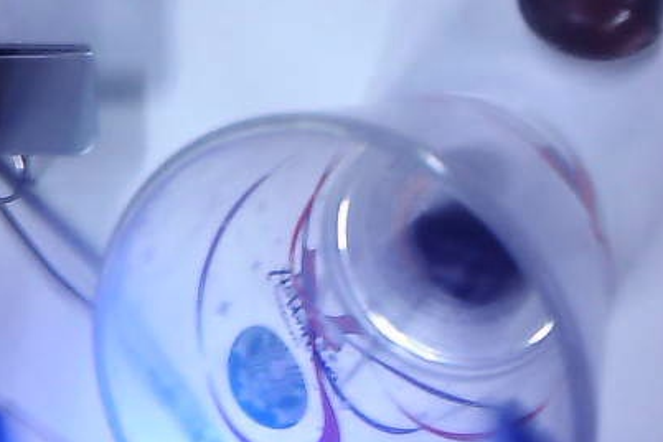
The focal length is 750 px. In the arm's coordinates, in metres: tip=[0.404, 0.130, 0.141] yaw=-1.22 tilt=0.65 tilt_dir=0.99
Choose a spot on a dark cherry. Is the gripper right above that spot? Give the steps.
Dark cherry: at (464, 254)
Where the gripper would land: (458, 249)
Error right in the picture ≈ 0.002 m
Error up in the picture ≈ -0.002 m
Picture right, in the arm's axes = (cos(yaw), sin(yaw)) = (cos(-1.22), sin(-1.22)) = (0.344, -0.939)
Picture up, in the arm's axes = (-sin(yaw), cos(yaw)) = (0.939, 0.344)
Move = error right · picture right + error up · picture up = 0.002 · (0.344, -0.939) + (-0.002) · (0.939, 0.344) = (-0.001, -0.003) m
New position = tip + move = (0.404, 0.130) + (-0.001, -0.003) = (0.403, 0.127) m
Length of the move = √((-0.001)² + (-0.003)²) = 0.003 m
Lined up (within 0.02 m)? 0.003 < 0.02, so yes
